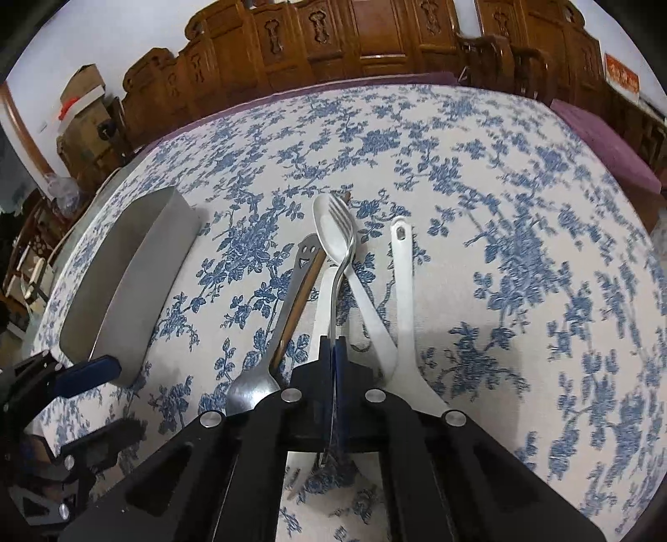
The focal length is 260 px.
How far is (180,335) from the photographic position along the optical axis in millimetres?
185

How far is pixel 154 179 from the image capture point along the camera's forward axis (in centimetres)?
41.1

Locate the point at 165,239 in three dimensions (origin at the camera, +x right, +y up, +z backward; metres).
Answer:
(-0.160, 0.040, -0.207)

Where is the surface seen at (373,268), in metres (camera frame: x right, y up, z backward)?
(0.029, 0.009, -0.179)

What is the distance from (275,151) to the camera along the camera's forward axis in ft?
1.034

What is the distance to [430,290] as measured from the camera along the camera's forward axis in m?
0.160

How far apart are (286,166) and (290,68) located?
1.034m

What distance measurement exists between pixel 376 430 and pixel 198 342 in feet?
0.526

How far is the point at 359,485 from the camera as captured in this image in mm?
106

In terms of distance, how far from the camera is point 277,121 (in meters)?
0.392

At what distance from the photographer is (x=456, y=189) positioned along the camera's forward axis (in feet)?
0.674

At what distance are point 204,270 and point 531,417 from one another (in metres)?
0.278

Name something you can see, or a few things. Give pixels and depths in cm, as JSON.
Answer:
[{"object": "brown chopstick", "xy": [302, 298], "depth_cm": 17.8}, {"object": "metal fork", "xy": [349, 252], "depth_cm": 17.6}]

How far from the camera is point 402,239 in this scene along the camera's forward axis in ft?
0.604

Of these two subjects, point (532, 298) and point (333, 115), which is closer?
point (532, 298)

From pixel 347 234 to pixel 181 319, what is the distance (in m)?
0.157

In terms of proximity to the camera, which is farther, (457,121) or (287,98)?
(287,98)

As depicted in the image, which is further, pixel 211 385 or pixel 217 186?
pixel 217 186
